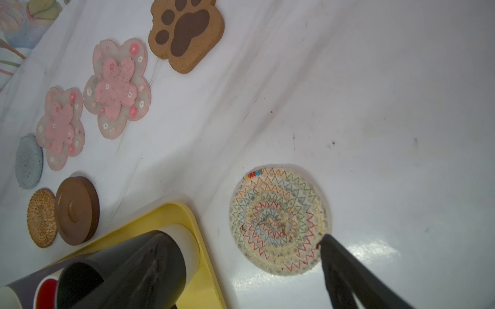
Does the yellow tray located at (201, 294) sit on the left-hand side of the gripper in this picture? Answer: yes
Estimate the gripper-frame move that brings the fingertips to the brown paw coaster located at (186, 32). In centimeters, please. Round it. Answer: 7 centimeters to the left, 11 centimeters up, 21 centimeters forward
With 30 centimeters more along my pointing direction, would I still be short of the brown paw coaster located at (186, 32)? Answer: no
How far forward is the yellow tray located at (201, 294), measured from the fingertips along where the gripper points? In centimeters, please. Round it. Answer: 5 centimeters
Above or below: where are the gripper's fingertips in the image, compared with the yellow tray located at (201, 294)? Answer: above
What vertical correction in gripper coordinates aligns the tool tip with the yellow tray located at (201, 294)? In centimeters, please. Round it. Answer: 16 centimeters down
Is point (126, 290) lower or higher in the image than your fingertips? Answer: lower
